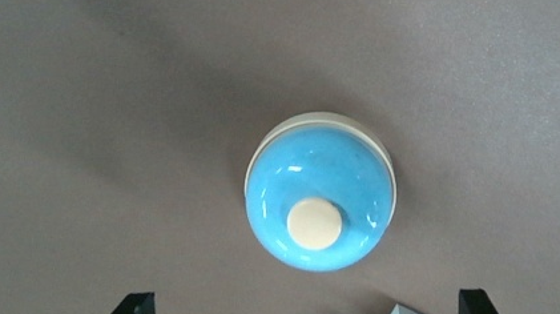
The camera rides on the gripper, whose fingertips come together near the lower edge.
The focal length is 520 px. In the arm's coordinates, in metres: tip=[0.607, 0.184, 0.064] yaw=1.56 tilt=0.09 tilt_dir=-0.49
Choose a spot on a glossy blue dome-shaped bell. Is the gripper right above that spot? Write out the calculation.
Glossy blue dome-shaped bell: pixel (321, 186)
Where the gripper would land: (314, 256)
Error right in the picture ≈ 0.004 m
Error up in the picture ≈ 0.027 m
Picture right, in the arm's axes = (cos(yaw), sin(yaw)) = (cos(1.56), sin(1.56)) = (0.011, 1.000)
Picture up, in the arm's axes = (-sin(yaw), cos(yaw)) = (-1.000, 0.011)
Move = error right * picture right + error up * picture up = 0.004 * (0.011, 1.000) + 0.027 * (-1.000, 0.011) = (-0.027, 0.004) m
Goal = tip + move = (0.607, 0.184) + (-0.027, 0.004) = (0.580, 0.188) m
Distance to move = sqrt((-0.027)^2 + 0.004^2) = 0.027 m
Lined up (within 0.02 m)? 0.027 >= 0.02, so no
